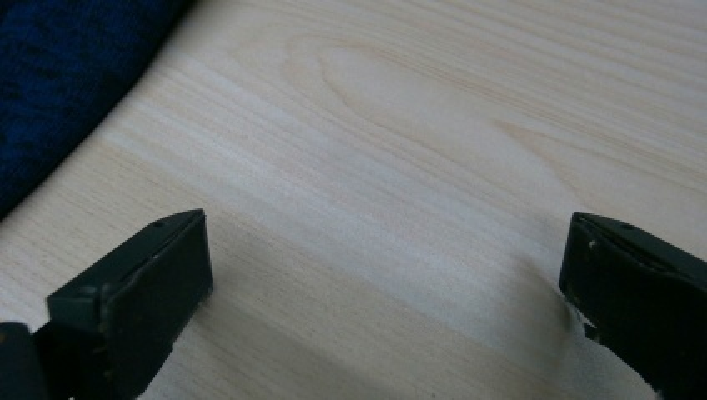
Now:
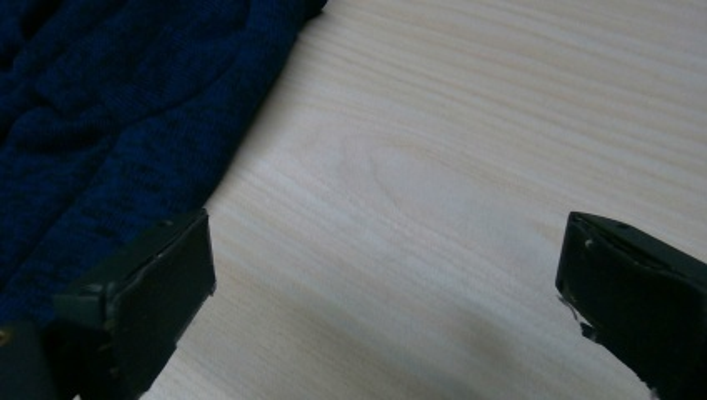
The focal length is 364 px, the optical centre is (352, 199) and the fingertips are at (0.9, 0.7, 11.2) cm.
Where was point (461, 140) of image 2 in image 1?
[419, 42]
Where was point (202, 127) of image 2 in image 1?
[113, 5]
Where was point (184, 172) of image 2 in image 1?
[89, 58]
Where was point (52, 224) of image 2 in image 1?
out of view
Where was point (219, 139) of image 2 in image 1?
[135, 21]
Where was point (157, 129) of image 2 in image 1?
[54, 5]
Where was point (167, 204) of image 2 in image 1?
[66, 92]
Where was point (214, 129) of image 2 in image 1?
[128, 8]
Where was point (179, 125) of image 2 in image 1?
[83, 3]
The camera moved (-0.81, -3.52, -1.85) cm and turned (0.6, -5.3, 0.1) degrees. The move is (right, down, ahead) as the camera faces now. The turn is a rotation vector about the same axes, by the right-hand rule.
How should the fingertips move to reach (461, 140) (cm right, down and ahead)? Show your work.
Same point in image 1: (419, 42)
Lens distortion: small
With the camera's turn undone = (419, 42) rotated by (-0.6, 5.3, -0.1) degrees = (454, 43)
Shift in y = 43 − 140 = -97 px
Pixels from centre = 43 − 199 = -156 px
Depth = (focal length × move down − pixels from centre × move ahead) / shift = (364 × (-3.52) − (-156) × (-1.85)) / (-97) = (-1281.28 − 288.6) / (-97) = -1569.88 / (-97) = 16.2 cm
Right of the camera = (x − centre x) × depth / focal length = (461 − 352) × 16.2 / 364 = 4.9 cm
Down from the camera = (y − centre y) × depth / focal length = (140 − 199) × 16.2 / 364 = -2.6 cm
From the fingertips = (right, down, depth) − fingertips = (4.9, -2.6, 16.2) − (0.9, 0.7, 11.2) = (4.0, -3.3, 5.0) cm
Would the fingertips close on that exact spot? no
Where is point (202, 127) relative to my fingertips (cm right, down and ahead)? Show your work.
Same point in image 1: (113, 5)
Lens distortion: small
With the camera's turn undone = (113, 5) rotated by (-0.6, 5.3, -0.1) degrees = (159, 20)
Shift in y = 20 − 127 = -107 px
Pixels from centre = 20 − 199 = -179 px
Depth = (focal length × move down − pixels from centre × move ahead) / shift = (364 × (-3.52) − (-179) × (-1.85)) / (-107) = (-1281.28 − 331.15) / (-107) = -1612.43 / (-107) = 15.1 cm
Right of the camera = (x − centre x) × depth / focal length = (202 − 352) × 15.1 / 364 = -6.2 cm
Down from the camera = (y − centre y) × depth / focal length = (127 − 199) × 15.1 / 364 = -3.0 cm
From the fingertips = (right, down, depth) − fingertips = (-6.2, -3.0, 15.1) − (0.9, 0.7, 11.2) = (-7.1, -3.7, 3.9) cm
Would the fingertips close on that exact spot? no
